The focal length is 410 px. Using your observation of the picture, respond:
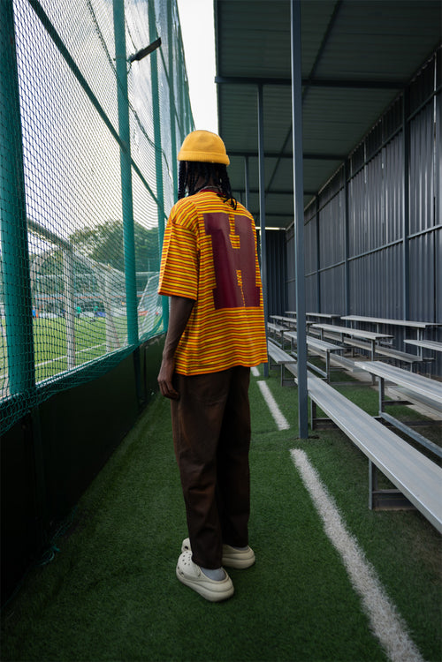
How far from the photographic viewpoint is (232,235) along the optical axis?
1695mm

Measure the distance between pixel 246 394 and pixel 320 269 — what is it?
1311 cm

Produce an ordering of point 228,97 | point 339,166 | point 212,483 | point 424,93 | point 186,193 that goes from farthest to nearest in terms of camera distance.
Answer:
point 339,166 > point 228,97 > point 424,93 > point 186,193 > point 212,483

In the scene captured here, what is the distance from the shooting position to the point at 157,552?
2.03 metres

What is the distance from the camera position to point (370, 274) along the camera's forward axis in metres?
9.46

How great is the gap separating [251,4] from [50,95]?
4.63 metres

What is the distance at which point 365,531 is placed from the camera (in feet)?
7.13

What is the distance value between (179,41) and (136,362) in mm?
9118

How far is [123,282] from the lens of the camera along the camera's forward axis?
4086 mm

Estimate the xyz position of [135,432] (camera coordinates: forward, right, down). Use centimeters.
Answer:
(402, -83, 98)

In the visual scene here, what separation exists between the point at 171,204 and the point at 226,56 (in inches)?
109

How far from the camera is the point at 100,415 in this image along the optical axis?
306 centimetres

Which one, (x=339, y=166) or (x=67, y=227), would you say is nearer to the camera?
(x=67, y=227)

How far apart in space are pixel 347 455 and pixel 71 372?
2182mm

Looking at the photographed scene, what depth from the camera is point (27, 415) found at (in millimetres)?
1911

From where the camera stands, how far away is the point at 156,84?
607cm

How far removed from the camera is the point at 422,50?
633 centimetres

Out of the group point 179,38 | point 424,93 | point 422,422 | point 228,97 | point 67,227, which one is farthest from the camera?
point 179,38

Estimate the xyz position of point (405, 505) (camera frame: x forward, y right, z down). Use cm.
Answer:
(239, 107, 101)

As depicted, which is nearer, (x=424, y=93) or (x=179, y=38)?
(x=424, y=93)

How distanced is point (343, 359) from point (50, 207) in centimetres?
544

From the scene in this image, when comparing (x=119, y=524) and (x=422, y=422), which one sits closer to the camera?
(x=119, y=524)

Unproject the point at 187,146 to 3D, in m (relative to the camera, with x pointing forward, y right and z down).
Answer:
(1.72, -0.14, -0.77)
